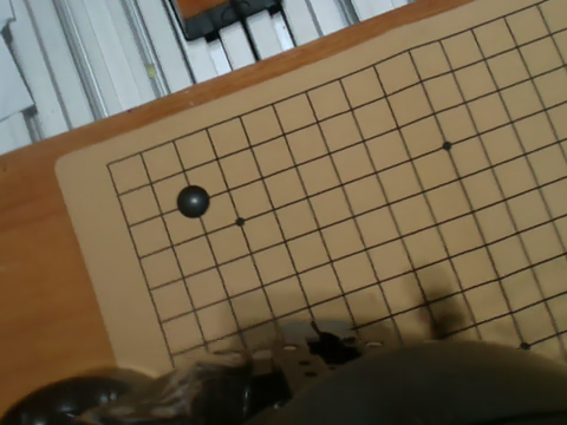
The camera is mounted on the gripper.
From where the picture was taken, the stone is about 14 inches away.
